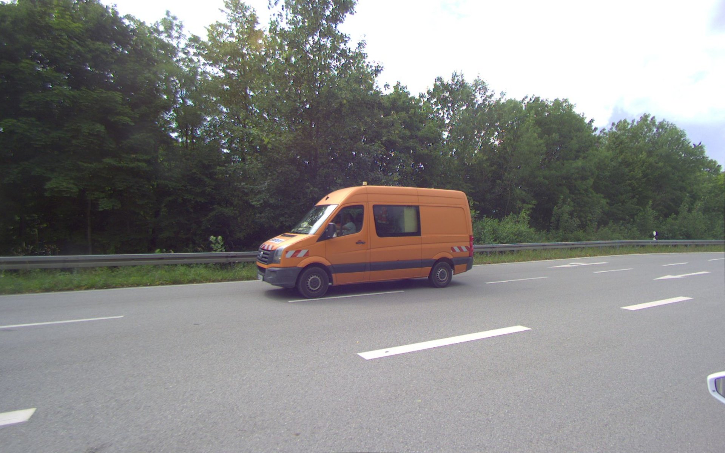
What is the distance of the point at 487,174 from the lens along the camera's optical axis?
30.8m

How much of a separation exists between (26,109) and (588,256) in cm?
2580

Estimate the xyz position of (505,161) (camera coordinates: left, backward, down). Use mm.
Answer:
(-11389, -30181, -5263)

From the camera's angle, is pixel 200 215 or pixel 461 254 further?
pixel 200 215

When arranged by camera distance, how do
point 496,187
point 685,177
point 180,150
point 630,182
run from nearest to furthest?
point 180,150 → point 496,187 → point 630,182 → point 685,177

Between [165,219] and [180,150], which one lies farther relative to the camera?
[180,150]

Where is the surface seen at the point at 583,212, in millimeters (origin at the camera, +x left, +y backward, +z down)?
(-18781, -31988, -1369)

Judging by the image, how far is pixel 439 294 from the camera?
865 cm

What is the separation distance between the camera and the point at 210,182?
18.9 m

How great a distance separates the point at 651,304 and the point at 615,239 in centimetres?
1916

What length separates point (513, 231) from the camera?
20.6 m

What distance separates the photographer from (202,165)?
17928mm

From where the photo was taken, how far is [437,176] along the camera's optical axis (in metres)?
23.3

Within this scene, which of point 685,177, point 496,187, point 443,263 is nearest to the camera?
point 443,263

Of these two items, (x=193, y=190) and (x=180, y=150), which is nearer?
(x=193, y=190)

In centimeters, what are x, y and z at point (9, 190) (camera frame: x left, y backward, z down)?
(1446, -1511, -151)

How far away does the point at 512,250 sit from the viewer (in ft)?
62.3

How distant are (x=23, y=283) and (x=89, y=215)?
1251cm

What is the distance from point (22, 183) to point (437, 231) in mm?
16688

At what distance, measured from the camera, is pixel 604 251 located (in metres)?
22.1

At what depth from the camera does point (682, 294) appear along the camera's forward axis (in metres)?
8.82

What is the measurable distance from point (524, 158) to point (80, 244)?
2815cm

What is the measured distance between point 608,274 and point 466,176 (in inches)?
708
